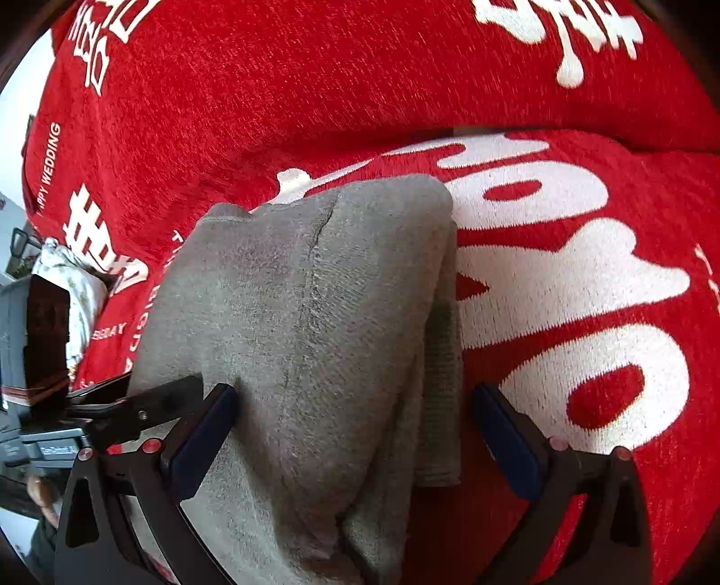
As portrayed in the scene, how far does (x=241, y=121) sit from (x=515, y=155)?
226mm

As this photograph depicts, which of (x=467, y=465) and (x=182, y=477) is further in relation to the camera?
(x=467, y=465)

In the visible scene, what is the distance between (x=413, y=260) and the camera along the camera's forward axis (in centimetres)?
10.3

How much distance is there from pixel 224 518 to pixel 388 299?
0.393ft

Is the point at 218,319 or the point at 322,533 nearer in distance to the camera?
the point at 322,533

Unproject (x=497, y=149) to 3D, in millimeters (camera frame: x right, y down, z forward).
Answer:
(118, -129, 176)

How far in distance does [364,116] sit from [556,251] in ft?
0.538

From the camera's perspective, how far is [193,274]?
0.528 feet

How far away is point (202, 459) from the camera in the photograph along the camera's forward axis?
74mm

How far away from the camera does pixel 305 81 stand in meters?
0.151

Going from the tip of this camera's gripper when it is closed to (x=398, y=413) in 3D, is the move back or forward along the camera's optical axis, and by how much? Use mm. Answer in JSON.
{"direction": "back", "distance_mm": 44}

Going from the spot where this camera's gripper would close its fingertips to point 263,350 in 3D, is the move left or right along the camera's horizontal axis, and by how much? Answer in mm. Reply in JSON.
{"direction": "left", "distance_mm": 37}

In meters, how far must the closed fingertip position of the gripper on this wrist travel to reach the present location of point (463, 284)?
0.074

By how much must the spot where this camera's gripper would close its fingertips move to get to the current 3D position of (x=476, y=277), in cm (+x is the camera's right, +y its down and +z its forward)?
(6.2, -5.2, 0.3)

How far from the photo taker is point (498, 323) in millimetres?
116

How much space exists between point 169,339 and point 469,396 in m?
0.169

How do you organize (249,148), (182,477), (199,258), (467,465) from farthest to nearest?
(249,148) → (199,258) → (467,465) → (182,477)

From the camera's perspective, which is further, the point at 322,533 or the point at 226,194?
the point at 226,194

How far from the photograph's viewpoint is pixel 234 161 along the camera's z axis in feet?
0.755

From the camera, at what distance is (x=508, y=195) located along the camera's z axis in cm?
14.8

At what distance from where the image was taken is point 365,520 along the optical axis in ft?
0.232

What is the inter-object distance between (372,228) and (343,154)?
170 millimetres

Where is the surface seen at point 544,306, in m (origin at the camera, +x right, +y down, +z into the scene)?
(0.091, -0.001, 0.108)

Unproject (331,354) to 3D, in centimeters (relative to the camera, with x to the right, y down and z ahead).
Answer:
(-0.7, 1.6, 9.0)

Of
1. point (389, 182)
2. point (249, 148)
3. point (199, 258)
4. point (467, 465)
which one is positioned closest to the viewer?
point (467, 465)

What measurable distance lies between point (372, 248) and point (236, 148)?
19.9 centimetres

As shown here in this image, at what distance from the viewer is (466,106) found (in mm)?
155
